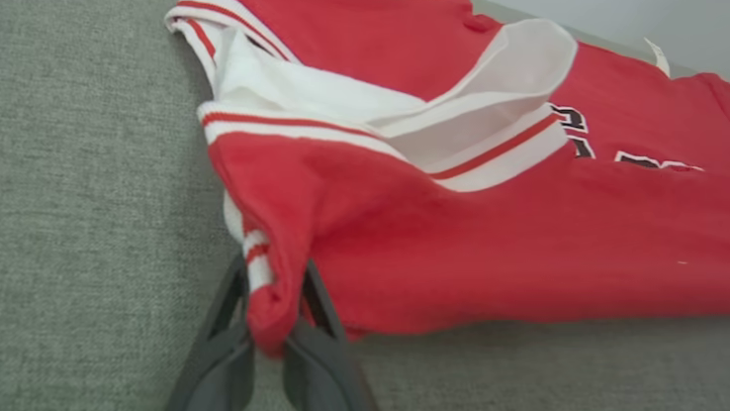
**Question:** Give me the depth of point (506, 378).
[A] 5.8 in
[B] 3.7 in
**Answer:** A

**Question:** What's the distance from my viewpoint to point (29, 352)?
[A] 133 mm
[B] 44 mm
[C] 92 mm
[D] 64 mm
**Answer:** C

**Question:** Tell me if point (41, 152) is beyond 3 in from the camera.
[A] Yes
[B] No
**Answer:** A

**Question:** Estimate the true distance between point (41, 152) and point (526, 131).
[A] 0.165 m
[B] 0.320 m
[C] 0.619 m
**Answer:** A

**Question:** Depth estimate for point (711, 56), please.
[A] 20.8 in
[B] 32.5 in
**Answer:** B

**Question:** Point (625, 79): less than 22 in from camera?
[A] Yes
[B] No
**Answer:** A

